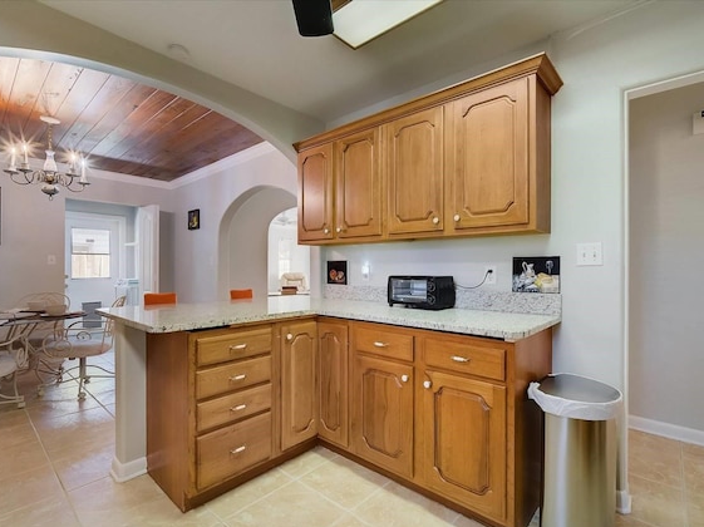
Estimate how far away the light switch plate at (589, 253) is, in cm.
182.1
